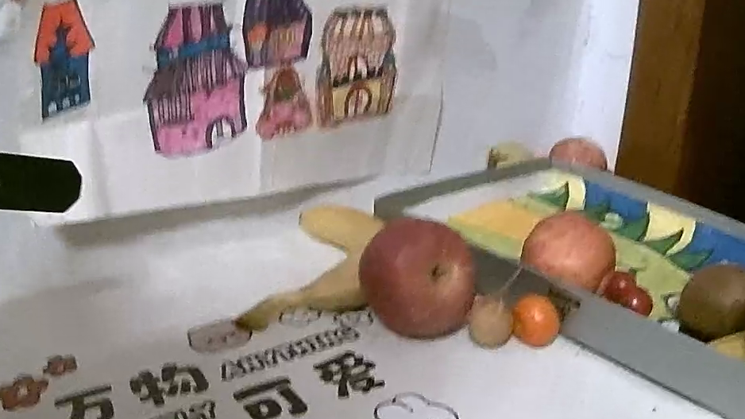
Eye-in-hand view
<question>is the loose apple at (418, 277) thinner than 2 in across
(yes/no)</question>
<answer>no</answer>
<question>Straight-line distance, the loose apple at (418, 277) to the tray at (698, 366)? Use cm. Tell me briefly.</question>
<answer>From the loose apple at (418, 277) to the tray at (698, 366) it is 16 cm.</answer>
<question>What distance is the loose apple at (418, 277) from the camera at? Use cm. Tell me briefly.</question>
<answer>In camera coordinates, the loose apple at (418, 277) has a depth of 33 cm.</answer>
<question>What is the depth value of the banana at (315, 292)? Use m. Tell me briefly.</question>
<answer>The banana at (315, 292) lies at roughly 0.37 m from the camera.</answer>
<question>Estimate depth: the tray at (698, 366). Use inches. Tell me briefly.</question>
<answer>Looking through the camera, the tray at (698, 366) is about 12 in away.</answer>
